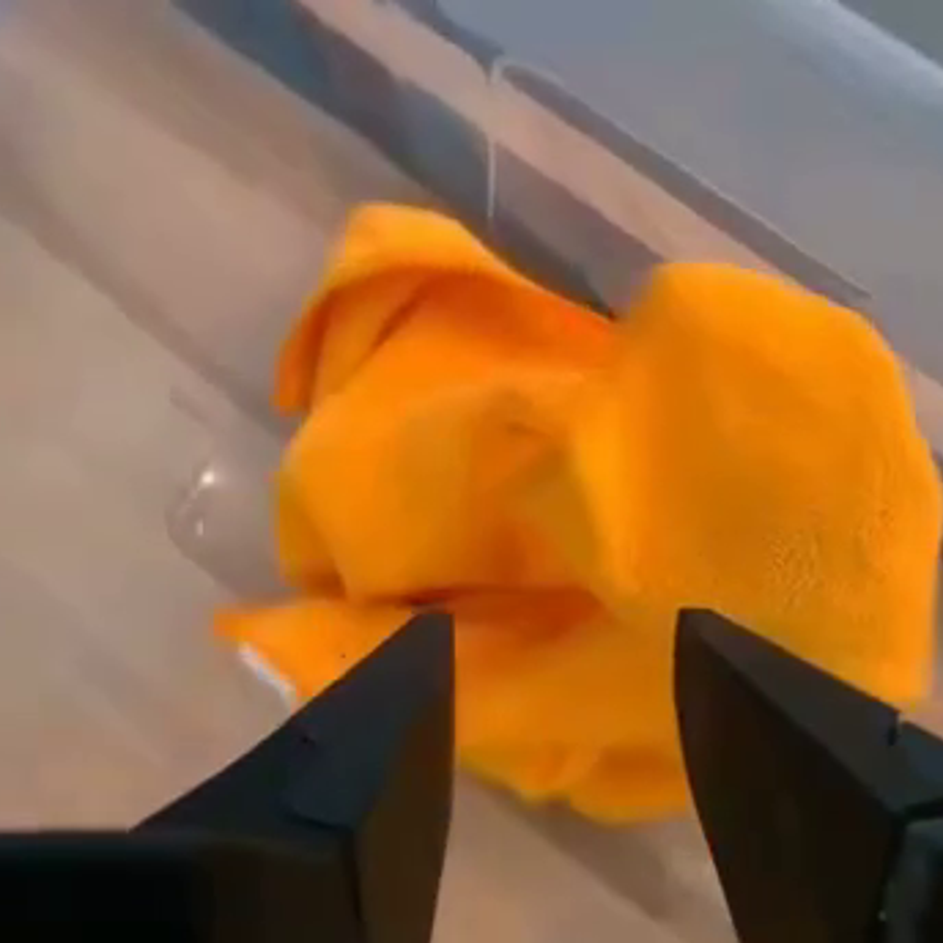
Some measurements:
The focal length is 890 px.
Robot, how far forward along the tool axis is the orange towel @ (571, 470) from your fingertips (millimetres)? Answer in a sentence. The forward distance from the fingertips along the gripper's pointing direction to the orange towel @ (571, 470) is 91mm.
